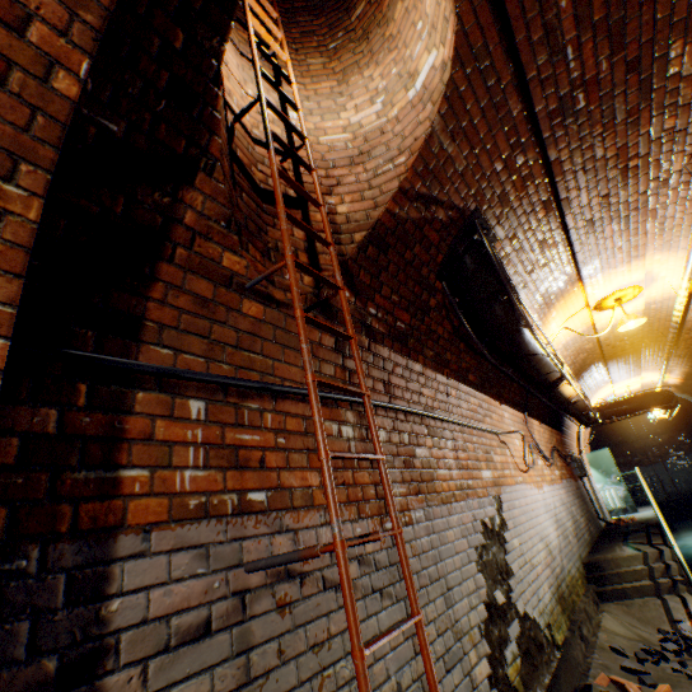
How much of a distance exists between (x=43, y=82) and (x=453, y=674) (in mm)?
3444

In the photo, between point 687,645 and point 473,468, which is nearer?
point 473,468

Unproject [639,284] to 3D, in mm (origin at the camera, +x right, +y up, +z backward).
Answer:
(4605, 970, -6189)

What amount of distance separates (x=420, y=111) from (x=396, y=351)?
1.82 meters

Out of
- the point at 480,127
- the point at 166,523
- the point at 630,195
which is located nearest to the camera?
the point at 166,523

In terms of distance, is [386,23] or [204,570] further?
[386,23]

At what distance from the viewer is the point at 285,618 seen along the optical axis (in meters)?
1.70

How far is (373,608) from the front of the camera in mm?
2156

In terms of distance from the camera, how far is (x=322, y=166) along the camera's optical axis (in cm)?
312

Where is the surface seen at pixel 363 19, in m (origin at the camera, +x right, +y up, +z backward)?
(0.16, 2.97, -3.64)

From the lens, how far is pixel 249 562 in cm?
162

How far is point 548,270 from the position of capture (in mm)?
5278

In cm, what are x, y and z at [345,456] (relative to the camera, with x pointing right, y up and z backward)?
(0, -44, -164)

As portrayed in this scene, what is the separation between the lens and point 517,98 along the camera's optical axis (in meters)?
2.99

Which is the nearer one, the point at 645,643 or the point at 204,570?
the point at 204,570

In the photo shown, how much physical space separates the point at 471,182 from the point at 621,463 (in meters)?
20.9

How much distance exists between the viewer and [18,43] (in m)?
1.16

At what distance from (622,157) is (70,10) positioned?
419 cm

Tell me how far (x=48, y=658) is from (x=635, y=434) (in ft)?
76.5

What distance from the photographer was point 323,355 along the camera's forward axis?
2540 millimetres

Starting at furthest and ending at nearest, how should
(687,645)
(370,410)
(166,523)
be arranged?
(687,645) > (370,410) > (166,523)

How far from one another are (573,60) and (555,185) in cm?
125

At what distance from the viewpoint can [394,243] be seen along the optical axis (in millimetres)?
3131
